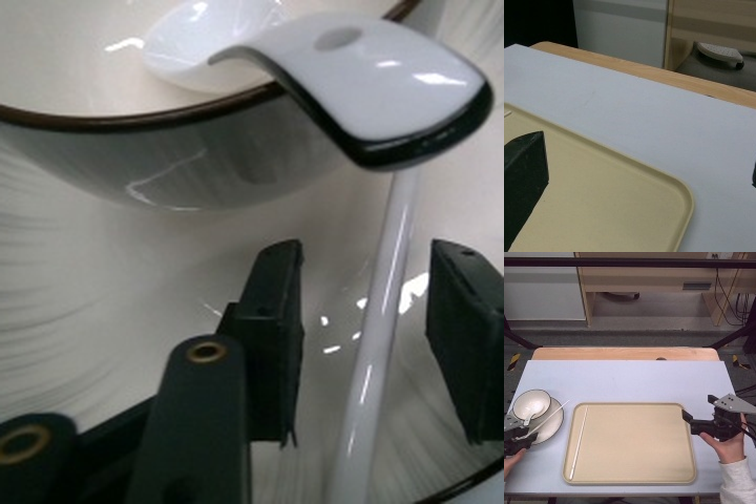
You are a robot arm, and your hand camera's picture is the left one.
**Question:** How much distance separates the camera from the spoon at (368, 79) in m? Reply in plain English.
**Answer:** The spoon at (368, 79) has a depth from the camera of 0.048 metres.

**Question:** What depth would a depth sensor at the camera report for the plate at (32, 305) in m? Reply in plain English.
**Answer:** Looking through the camera, the plate at (32, 305) is about 0.130 metres away.

**Question:** For this photo, is the spot at (3, 456) or the spot at (422, 217) closer to the camera? Reply in plain English.
**Answer:** Of the two, the spot at (3, 456) and the spot at (422, 217), the one nearest the camera is the spot at (3, 456).

**Question:** checking depth order, the spot at (116, 267) or the spot at (202, 110) nearer the camera? Reply in plain English.
**Answer:** Between the spot at (116, 267) and the spot at (202, 110), the lens is nearest to the spot at (202, 110).

**Question:** What depth would a depth sensor at the camera report for the spot at (284, 206) in m? Reply in plain English.
**Answer:** The spot at (284, 206) is at a depth of 0.136 metres.

